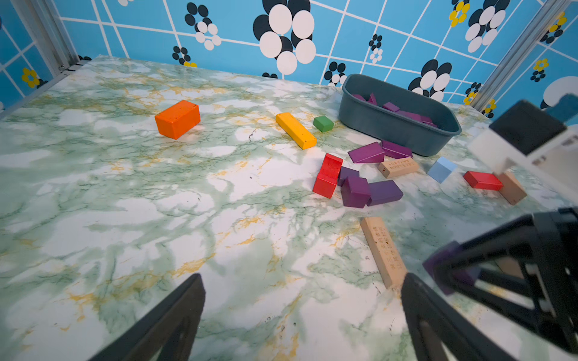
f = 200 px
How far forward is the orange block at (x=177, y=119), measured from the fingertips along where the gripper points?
0.234 metres
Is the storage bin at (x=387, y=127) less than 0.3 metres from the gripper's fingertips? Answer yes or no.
no
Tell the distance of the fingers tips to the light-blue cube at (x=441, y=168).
0.370 metres
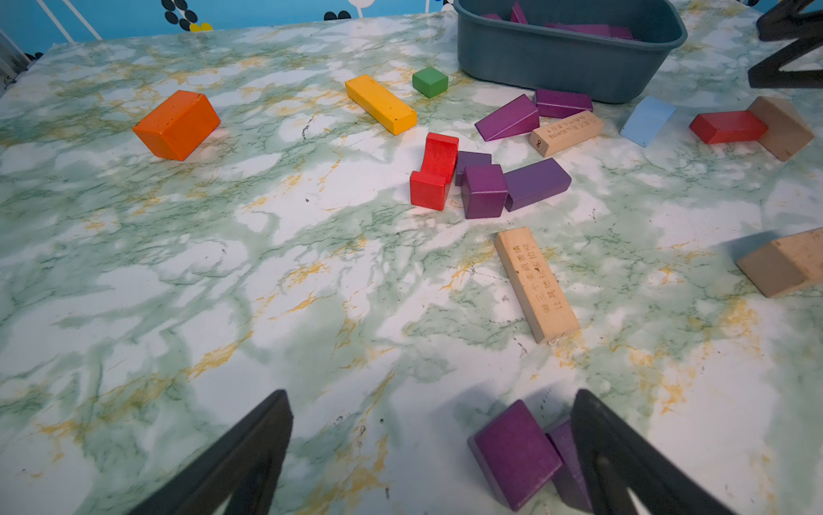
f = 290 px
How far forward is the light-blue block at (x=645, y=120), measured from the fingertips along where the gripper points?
0.241 metres
